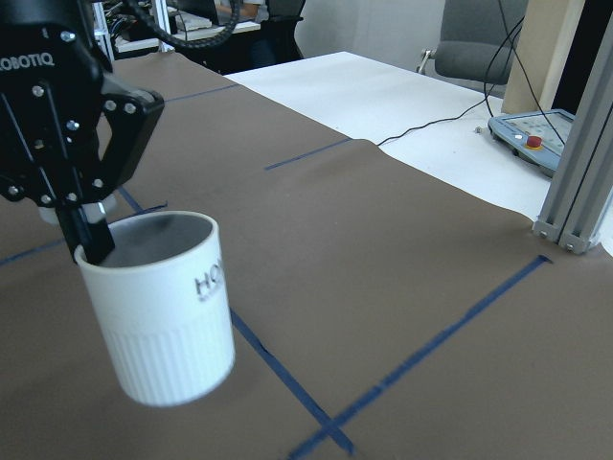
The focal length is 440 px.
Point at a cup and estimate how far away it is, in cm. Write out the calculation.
Position in the image: (165, 321)
Opposite edges: (101, 330), (225, 286)
Apparent span = √((225 - 101)² + (330 - 286)²) = 132 px
Actual span ≈ 8.6 cm
Distance from the camera = focal length × actual span / apparent span = 440 × 8.6 / 132 = 28.7 cm
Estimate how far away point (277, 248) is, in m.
0.56
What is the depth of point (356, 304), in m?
0.48
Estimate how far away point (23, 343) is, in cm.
43.4
